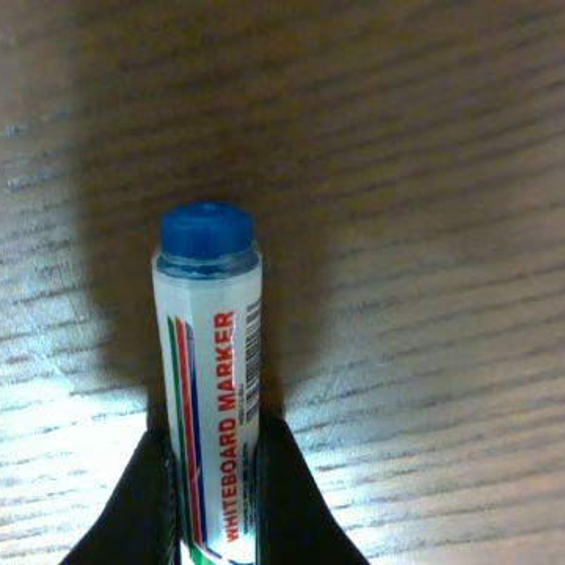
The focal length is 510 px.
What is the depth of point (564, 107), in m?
0.073
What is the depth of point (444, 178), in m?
0.077
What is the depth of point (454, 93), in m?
0.073
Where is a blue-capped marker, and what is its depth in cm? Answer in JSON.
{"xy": [207, 258], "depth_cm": 6.8}
